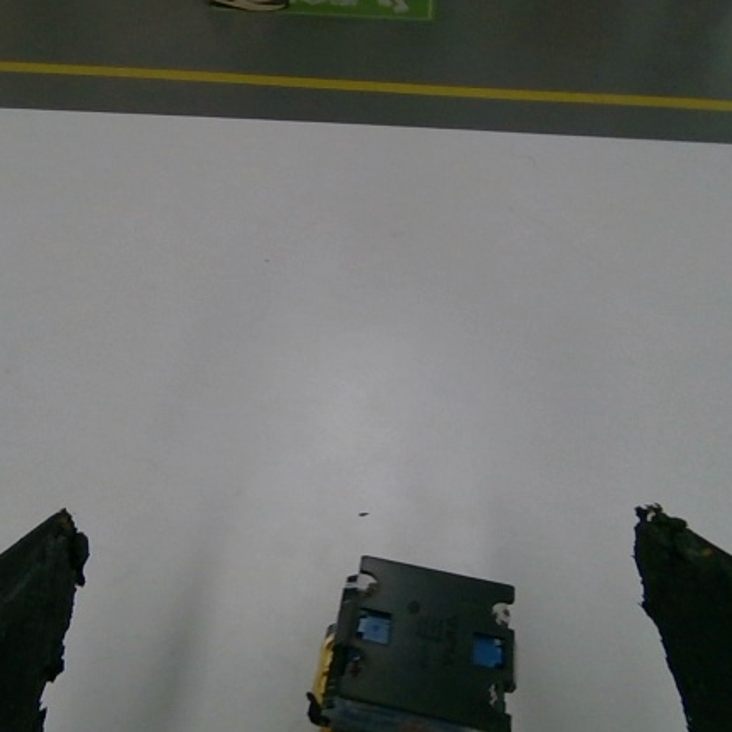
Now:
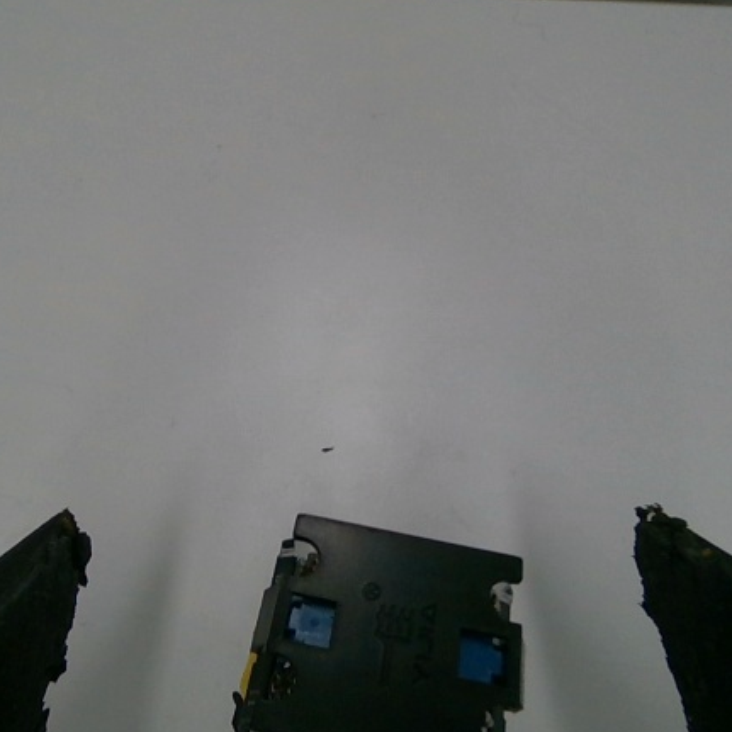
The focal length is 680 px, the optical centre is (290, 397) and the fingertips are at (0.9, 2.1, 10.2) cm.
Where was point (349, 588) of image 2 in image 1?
[399, 605]
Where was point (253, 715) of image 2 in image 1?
[337, 687]
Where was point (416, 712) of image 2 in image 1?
[446, 686]
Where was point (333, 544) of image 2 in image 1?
[387, 576]
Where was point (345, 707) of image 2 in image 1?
[398, 682]
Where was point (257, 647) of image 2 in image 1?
[336, 645]
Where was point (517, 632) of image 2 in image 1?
[511, 635]
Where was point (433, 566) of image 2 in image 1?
[454, 591]
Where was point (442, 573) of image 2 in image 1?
[460, 595]
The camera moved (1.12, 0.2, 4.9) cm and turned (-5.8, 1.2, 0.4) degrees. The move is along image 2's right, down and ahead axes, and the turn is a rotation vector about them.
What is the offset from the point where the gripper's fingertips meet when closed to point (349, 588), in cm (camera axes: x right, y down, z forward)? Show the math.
In image 1: (399, 605)
Lens distortion: small
Corrected for the turn = (399, 605) rotated by (5.8, -1.2, -0.4) degrees = (383, 531)
Disparity in y = 531 − 588 = -57 px
Pixels from centre = 531 − 397 = 134 px
Depth = (focal length × move down − pixels from centre × move ahead) ÷ disparity = (680 × 0.2 − 134 × 4.9) ÷ (-57) = (136 − 656.6) ÷ (-57) = -520.6 ÷ (-57) = 9.1 cm
Right of the camera = (x − centre x) × depth ÷ focal length = (349 − 290) × 9.1 ÷ 680 = 0.8 cm
Down from the camera = (y − centre y) × depth ÷ focal length = (588 − 397) × 9.1 ÷ 680 = 2.6 cm
From the fingertips = (right, down, depth) − fingertips = (0.8, 2.6, 9.1) − (0.9, 2.1, 10.2) = (-0.1, 0.5, -1.1) cm
Between the fingers? yes
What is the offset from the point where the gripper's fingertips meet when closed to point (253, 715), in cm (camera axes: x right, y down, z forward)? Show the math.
In image 1: (337, 687)
Lens distortion: small
Corrected for the turn = (337, 687) rotated by (5.8, -1.2, -0.4) degrees = (323, 608)
Disparity in y = 608 − 715 = -107 px
Pixels from centre = 608 − 397 = 211 px
Depth = (focal length × move down − pixels from centre × move ahead) ÷ disparity = (680 × 0.2 − 211 × 4.9) ÷ (-107) = (136 − 1033.9) ÷ (-107) = -897.9 ÷ (-107) = 8.4 cm
Right of the camera = (x − centre x) × depth ÷ focal length = (253 − 290) × 8.4 ÷ 680 = -0.5 cm
Down from the camera = (y − centre y) × depth ÷ focal length = (715 − 397) × 8.4 ÷ 680 = 3.9 cm
From the fingertips = (right, down, depth) − fingertips = (-0.5, 3.9, 8.4) − (0.9, 2.1, 10.2) = (-1.4, 1.8, -1.8) cm
Between the fingers? yes
